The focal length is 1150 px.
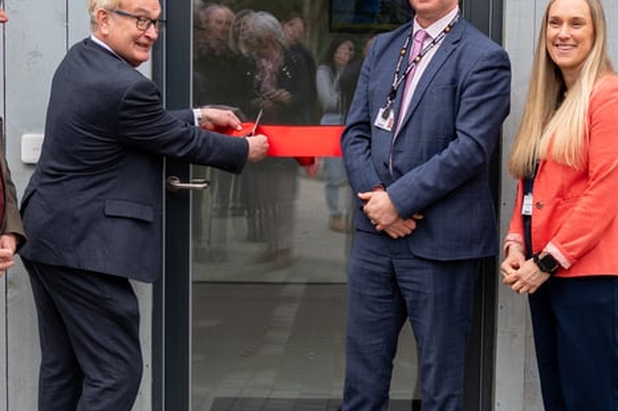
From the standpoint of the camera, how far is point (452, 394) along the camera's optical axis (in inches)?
166

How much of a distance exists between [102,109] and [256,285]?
114 cm

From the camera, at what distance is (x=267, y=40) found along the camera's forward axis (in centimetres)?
451

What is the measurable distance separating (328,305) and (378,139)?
2.61 ft

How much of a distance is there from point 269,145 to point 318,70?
0.36m

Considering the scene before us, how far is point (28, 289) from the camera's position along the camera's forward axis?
4.36m

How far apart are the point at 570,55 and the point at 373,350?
1303 millimetres

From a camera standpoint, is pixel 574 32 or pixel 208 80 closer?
pixel 574 32

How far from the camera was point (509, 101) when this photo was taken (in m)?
4.21

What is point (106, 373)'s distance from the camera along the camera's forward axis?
13.0 feet

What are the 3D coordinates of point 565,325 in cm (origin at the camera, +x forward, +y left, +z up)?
(380, -84, -39)

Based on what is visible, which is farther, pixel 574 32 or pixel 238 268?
pixel 238 268

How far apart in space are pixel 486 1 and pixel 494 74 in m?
0.50

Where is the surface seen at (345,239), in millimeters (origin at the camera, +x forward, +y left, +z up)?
(4604, -145, -136)

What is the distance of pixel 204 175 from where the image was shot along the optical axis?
4.55 meters

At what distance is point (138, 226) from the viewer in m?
3.94

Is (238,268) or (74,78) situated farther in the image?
(238,268)

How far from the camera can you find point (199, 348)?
4598 millimetres

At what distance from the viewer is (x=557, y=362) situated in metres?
3.94

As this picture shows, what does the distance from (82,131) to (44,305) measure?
67 centimetres

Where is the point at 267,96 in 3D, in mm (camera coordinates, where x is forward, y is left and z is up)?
(4541, 166, 433)
